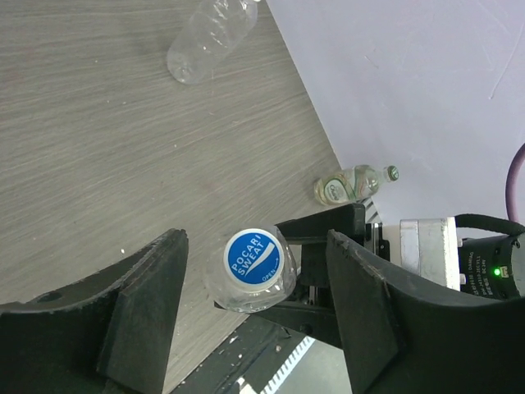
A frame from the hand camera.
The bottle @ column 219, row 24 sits 16.3 in from the camera.
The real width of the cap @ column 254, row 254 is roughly 1.2 in.
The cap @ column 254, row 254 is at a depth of 6.1 in.
